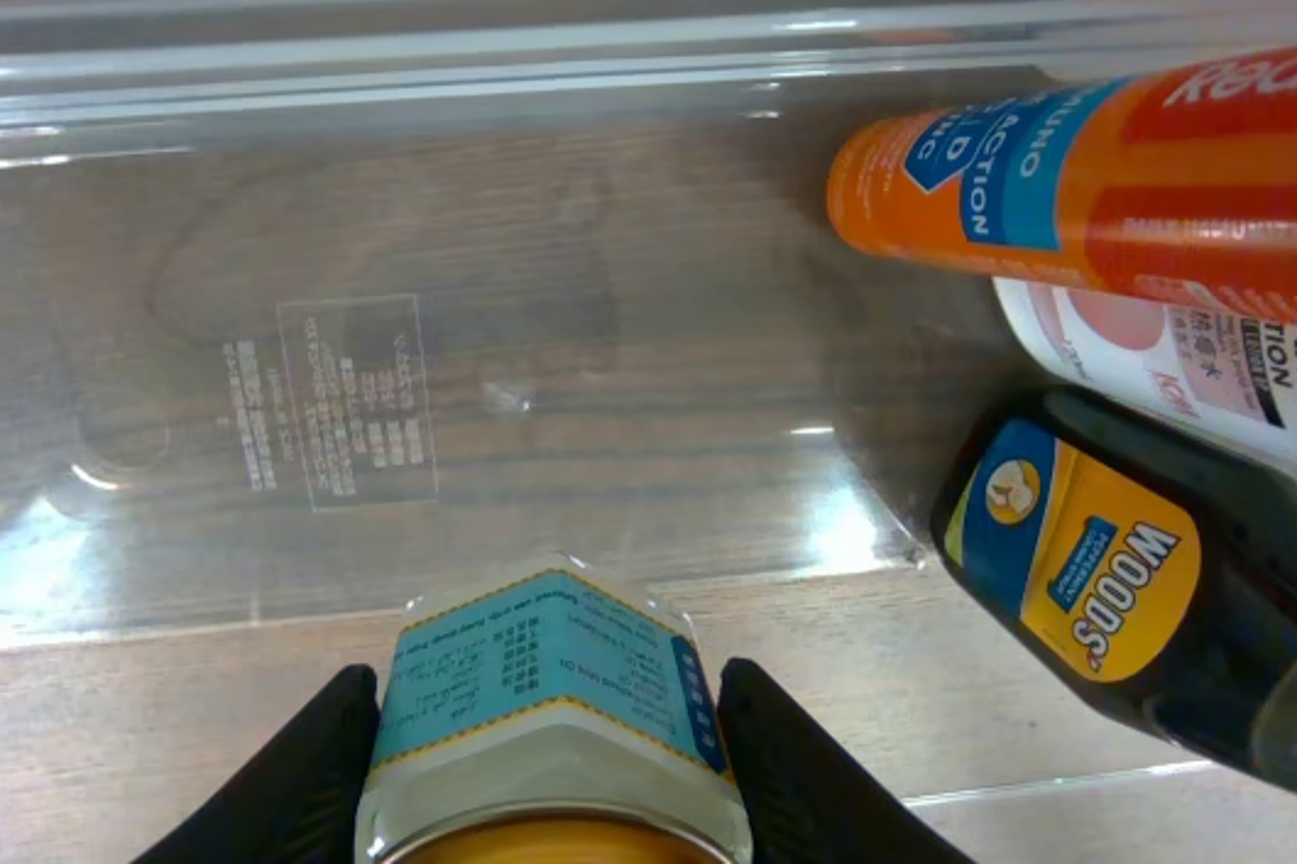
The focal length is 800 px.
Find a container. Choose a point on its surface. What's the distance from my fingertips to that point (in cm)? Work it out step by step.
Where the fingertips would meet: at (550, 706), depth ≈ 9.5 cm
Container: at (546, 733), depth ≈ 7.2 cm
Ahead = object depth - fingertip depth = 7.2 - 9.5 = -2.3 cm
Right of the fingertips ≈ 0.0 cm
Down from the fingertips ≈ -0.6 cm
Straight-line distance = √(ahead² + right² + down²) = √((-2.3)² + 0.0² + (-0.6)²) = 2.4 cm
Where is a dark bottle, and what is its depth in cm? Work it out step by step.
Pixel: (1146, 554)
Edge pixels: (1109, 716), (1223, 451)
Size in the image = √((1223 - 1109)² + (716 - 451)²) = 288 px
True size ≈ 5.1 cm
Depth = focal length · true size / size in the image = 800 · 5.1 / 288 = 14.2 cm
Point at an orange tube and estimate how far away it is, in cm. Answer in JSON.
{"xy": [1134, 187], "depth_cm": 8.8}
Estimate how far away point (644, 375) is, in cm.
18.2
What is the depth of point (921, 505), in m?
0.20
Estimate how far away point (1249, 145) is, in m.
0.08
